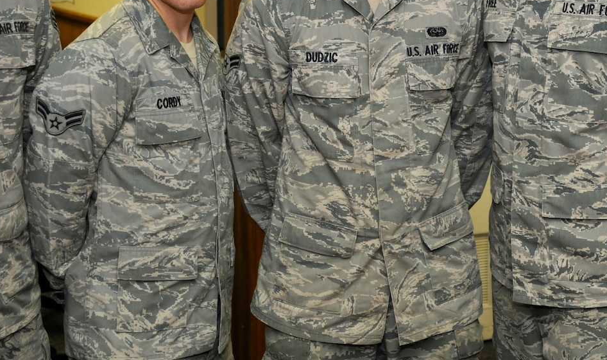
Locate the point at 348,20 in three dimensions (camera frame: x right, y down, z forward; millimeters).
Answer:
(106, -379, 2368)

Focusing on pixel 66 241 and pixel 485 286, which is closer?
pixel 66 241

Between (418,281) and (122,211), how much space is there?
70 cm

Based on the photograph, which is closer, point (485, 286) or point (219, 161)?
point (219, 161)

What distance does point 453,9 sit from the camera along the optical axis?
2.39m

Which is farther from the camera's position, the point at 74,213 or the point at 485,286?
the point at 485,286

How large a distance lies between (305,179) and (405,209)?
245mm

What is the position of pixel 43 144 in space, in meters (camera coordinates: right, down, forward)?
(-0.57, -0.08, 2.24)

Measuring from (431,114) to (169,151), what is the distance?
2.02 ft

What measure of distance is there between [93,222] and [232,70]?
1.64 feet

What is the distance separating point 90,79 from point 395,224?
0.76 metres

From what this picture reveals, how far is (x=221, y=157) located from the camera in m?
2.37

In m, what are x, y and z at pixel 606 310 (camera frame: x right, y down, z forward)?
(0.68, 0.30, 2.23)

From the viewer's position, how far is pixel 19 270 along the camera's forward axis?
238 cm

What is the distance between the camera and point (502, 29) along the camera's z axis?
2.35m

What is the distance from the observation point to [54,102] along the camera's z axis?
7.29 feet

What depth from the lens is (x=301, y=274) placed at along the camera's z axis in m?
2.36

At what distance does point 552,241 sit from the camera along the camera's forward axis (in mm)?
2271

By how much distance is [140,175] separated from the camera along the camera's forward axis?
227 centimetres

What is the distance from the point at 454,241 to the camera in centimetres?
239

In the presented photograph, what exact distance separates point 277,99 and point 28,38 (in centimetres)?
60
